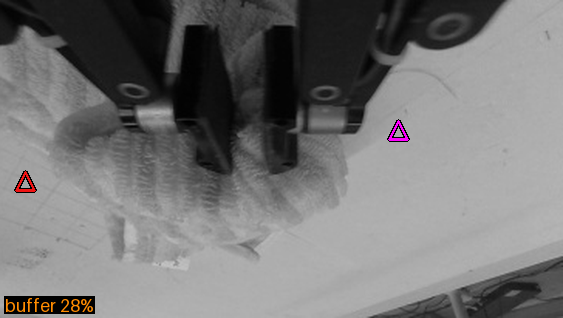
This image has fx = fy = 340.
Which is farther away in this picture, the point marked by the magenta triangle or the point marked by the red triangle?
the point marked by the red triangle
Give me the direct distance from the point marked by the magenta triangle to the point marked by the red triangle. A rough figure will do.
233 mm
